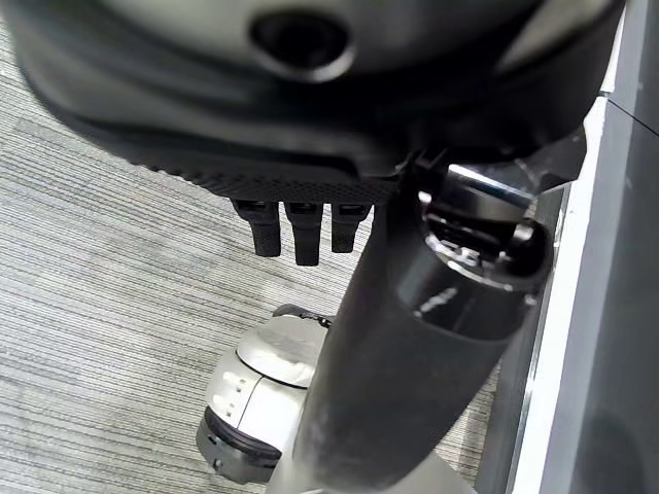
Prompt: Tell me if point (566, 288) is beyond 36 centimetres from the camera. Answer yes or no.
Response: Yes.

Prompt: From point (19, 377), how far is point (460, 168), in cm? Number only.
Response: 69.0

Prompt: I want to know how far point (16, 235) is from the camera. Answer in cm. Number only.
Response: 48.0

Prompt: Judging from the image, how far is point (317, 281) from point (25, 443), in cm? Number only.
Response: 51.6

